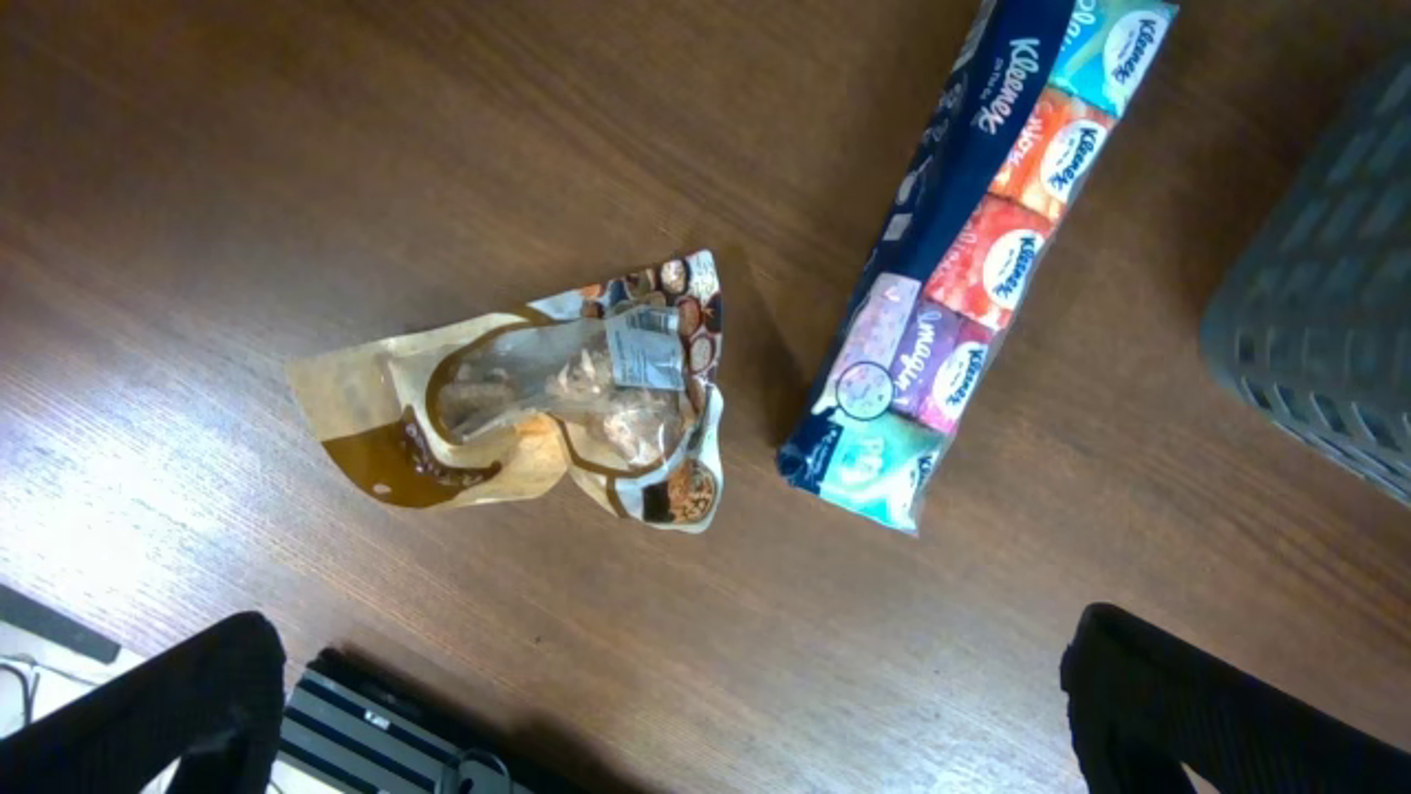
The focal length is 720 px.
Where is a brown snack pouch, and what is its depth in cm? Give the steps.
Pixel: (556, 387)
Endpoints: (356, 484), (716, 386)
Size in pixels = sqrt((716 - 356)^2 + (484 - 386)^2) = 373 px
Actual size: about 17.7 cm
Distance = focal length * actual size / size in pixels = 720 * 17.7 / 373 = 34.2 cm
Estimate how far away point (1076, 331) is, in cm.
38.5
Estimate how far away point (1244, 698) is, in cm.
6.9
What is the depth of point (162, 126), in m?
0.38
